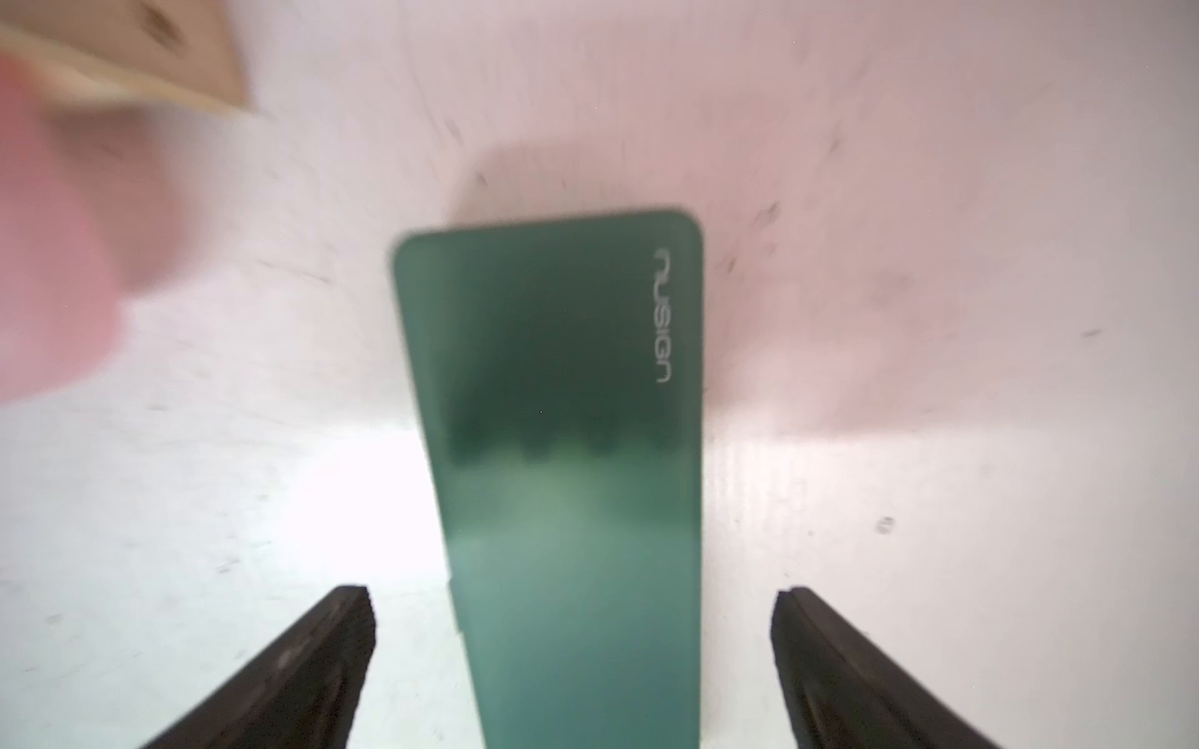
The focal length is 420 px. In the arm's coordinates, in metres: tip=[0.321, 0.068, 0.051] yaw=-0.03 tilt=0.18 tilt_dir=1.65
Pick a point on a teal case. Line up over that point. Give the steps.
Teal case: at (551, 316)
Spot straight below the gripper: (583, 563)
Error right in the image: about -0.008 m
Error up in the image: about 0.061 m
Image right, in the arm's axes = (cos(yaw), sin(yaw)) = (cos(-0.03), sin(-0.03)) = (1.000, -0.030)
Image up, in the arm's axes = (-sin(yaw), cos(yaw)) = (0.030, 1.000)
Move = error right * image right + error up * image up = -0.008 * (1.000, -0.030) + 0.061 * (0.030, 1.000) = (-0.006, 0.061) m
New position = tip + move = (0.321, 0.068) + (-0.006, 0.061) = (0.315, 0.129) m
Length of the move = sqrt((-0.006)^2 + 0.061^2) = 0.061 m
Lined up to begin with (within 0.02 m)? 0.061 >= 0.02, so no
